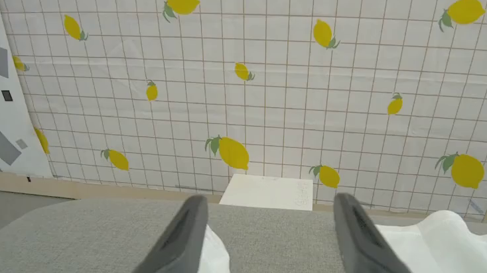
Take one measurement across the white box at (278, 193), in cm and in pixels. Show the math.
Real size: about 22.3 cm
Endpoints: (226, 189), (312, 196)
Size in pixels = sqrt((312 - 226)^2 + (196 - 189)^2) = 86 px
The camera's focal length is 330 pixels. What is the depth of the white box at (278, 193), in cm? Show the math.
Distance from the camera = focal length * real size / size in pixels = 330 * 22.3 / 86 = 85.6 cm
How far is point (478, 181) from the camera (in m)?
0.816
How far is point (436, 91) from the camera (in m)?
0.734
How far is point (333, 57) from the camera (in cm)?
73.7
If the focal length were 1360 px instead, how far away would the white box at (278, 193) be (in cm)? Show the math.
Distance from the camera = focal length * real size / size in pixels = 1360 * 22.3 / 86 = 352.7 cm
